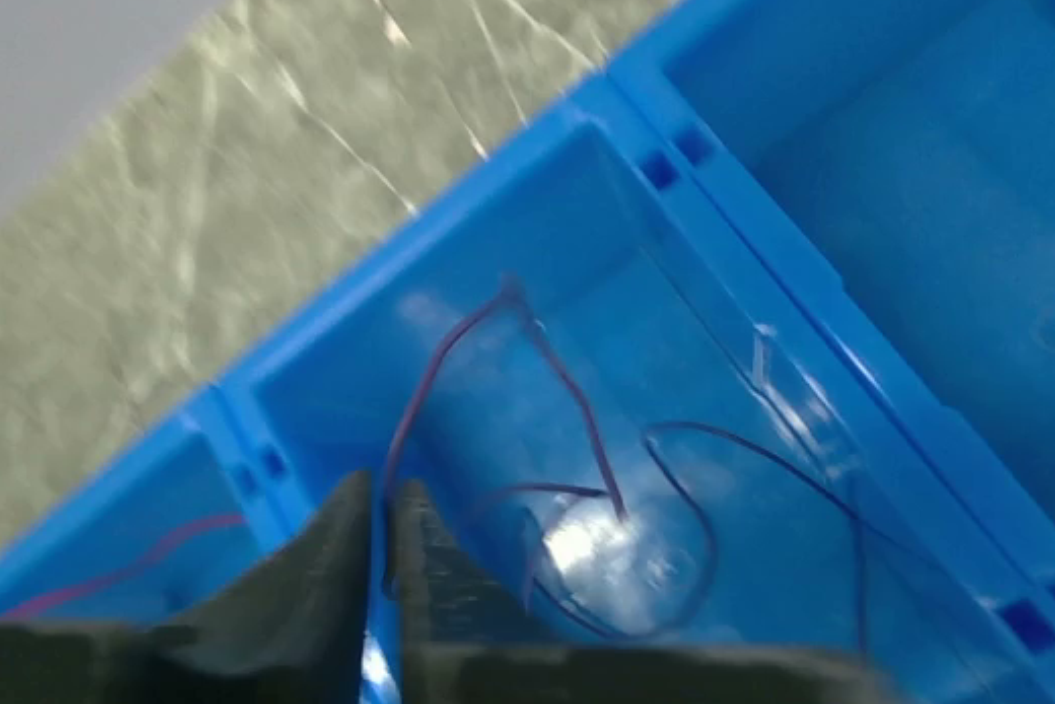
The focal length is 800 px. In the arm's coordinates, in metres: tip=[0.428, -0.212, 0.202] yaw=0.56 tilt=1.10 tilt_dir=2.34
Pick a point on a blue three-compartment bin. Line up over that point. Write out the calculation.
Blue three-compartment bin: pixel (782, 232)
Spot straight below the gripper: (580, 515)
Error right in the image ≈ 0.074 m
Error up in the image ≈ 0.066 m
Image right, in the arm's axes = (cos(yaw), sin(yaw)) = (cos(0.56), sin(0.56)) = (0.847, 0.531)
Image up, in the arm's axes = (-sin(yaw), cos(yaw)) = (-0.531, 0.847)
Move = error right · image right + error up · image up = 0.074 · (0.847, 0.531) + 0.066 · (-0.531, 0.847) = (0.028, 0.095) m
Goal = tip + move = (0.428, -0.212) + (0.028, 0.095) = (0.456, -0.117) m
Distance to move = √(0.028² + 0.095²) = 0.099 m
Lined up before the move (within 0.02 m)? 0.099 ≥ 0.02, so no
